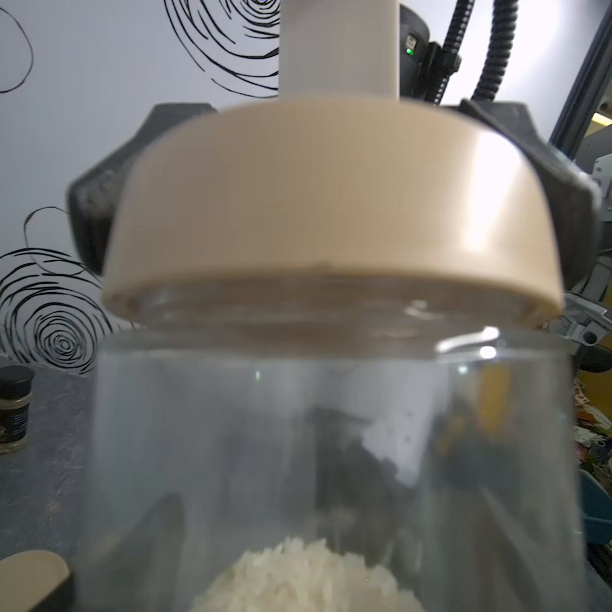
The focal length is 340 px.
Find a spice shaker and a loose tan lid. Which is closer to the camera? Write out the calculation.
Spice shaker: at (10, 408), depth ≈ 44.2 cm
Loose tan lid: at (14, 583), depth ≈ 32.6 cm
Comparison: 32.6 < 44.2
Closer: loose tan lid
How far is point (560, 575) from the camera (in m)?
0.064
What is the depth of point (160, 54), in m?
0.545
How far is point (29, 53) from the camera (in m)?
0.532
